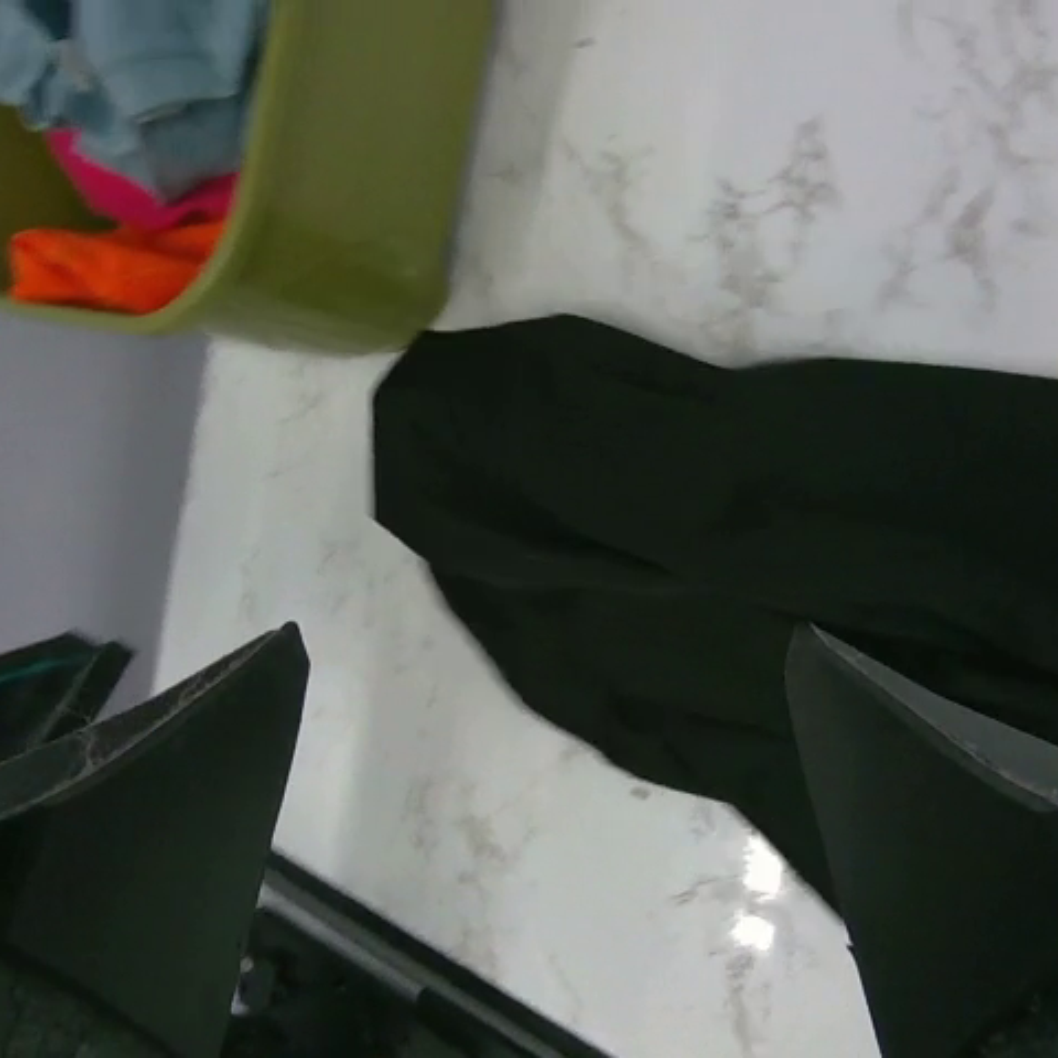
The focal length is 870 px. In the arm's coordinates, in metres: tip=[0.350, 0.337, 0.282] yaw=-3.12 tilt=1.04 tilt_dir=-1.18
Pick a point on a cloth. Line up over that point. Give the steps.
Cloth: pixel (124, 270)
Going straight down, the gripper lands at: (863, 616)
Offset right in the image ≈ -0.329 m
Offset up in the image ≈ 0.177 m
Image right, in the arm's axes = (cos(yaw), sin(yaw)) = (cos(-3.12), sin(-3.12)) = (-1.000, -0.022)
Image up, in the arm's axes = (-sin(yaw), cos(yaw)) = (0.022, -1.000)
Move = offset right × image right + offset up × image up = -0.329 × (-1.000, -0.022) + 0.177 × (0.022, -1.000) = (0.333, -0.170) m
Target = tip + move = (0.350, 0.337) + (0.333, -0.170) = (0.683, 0.167) m
Length of the move = √(0.333² + (-0.170)²) = 0.374 m
Lined up before moving (within 0.02 m)? 0.374 ≥ 0.02, so no
